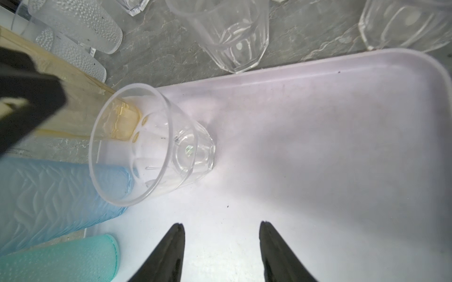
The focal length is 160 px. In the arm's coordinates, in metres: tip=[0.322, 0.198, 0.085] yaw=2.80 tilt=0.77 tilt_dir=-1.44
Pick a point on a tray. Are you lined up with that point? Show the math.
Tray: at (332, 133)
Going straight down, the gripper lands at: (249, 206)
Gap right in the image ≈ 0.080 m
Gap up in the image ≈ 0.065 m
Image right, in the arm's axes = (cos(yaw), sin(yaw)) = (cos(2.80), sin(2.80)) = (-0.942, 0.335)
Image up, in the arm's axes = (-sin(yaw), cos(yaw)) = (-0.335, -0.942)
Move = gap right * image right + gap up * image up = 0.080 * (-0.942, 0.335) + 0.065 * (-0.335, -0.942) = (-0.097, -0.034) m
New position = tip + move = (0.322, 0.198) + (-0.097, -0.034) = (0.225, 0.164) m
Distance to move = sqrt((-0.097)^2 + (-0.034)^2) = 0.103 m
Lined up (within 0.02 m)? 0.103 >= 0.02, so no
